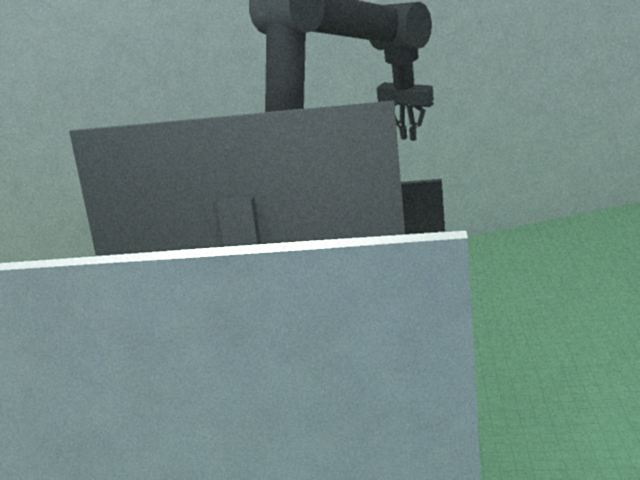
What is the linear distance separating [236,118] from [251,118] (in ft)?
0.08

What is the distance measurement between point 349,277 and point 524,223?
3.80m

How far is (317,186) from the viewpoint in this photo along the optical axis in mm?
1213

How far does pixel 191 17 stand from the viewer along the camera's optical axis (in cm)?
357.1

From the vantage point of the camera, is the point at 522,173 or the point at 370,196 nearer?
the point at 370,196

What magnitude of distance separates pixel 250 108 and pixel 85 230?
0.98m

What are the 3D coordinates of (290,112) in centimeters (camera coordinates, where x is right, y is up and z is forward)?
(-4.5, 19.3, 118.1)

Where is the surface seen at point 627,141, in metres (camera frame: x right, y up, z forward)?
(1.724, 0.552, 4.376)

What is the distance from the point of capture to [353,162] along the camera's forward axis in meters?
1.19

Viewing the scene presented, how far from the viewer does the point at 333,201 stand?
1217 millimetres

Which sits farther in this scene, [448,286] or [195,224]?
[195,224]

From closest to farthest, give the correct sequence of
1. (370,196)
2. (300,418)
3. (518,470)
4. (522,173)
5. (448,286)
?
(448,286), (300,418), (370,196), (518,470), (522,173)

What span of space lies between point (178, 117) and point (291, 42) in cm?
238.2

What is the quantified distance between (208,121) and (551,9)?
3.30 metres

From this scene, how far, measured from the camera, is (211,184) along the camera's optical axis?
1.24 meters

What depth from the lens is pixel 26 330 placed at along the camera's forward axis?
77.2 cm

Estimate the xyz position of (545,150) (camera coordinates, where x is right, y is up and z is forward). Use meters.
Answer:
(1.228, 0.488, 4.253)

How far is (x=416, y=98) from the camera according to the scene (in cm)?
166.1

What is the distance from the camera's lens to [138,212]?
1268 millimetres

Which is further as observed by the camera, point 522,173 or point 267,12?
point 522,173

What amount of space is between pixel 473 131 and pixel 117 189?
3.10 m

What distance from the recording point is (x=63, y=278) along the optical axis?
2.455 feet

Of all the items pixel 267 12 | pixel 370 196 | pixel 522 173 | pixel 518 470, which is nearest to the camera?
pixel 370 196
